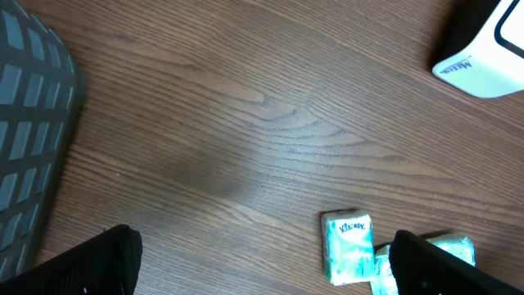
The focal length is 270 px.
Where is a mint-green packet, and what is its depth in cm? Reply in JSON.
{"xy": [346, 224], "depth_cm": 28.5}
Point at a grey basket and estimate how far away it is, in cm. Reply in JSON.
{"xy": [42, 85], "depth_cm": 18.4}
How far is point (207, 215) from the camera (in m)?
0.292
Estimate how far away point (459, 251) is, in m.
0.307
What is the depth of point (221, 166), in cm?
29.1
